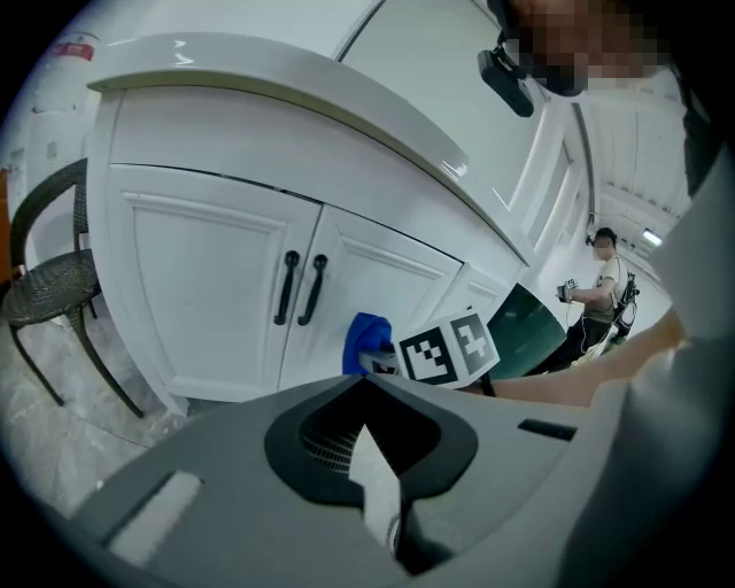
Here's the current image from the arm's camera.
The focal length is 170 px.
point 368,211 vs point 417,230 farther - Point 417,230
camera range to point 490,203 - 24.3 centimetres
point 392,262 depth - 27.0 centimetres
shallower of point 430,295 and point 455,238 - Point 455,238
point 277,315 depth value - 25.1 centimetres
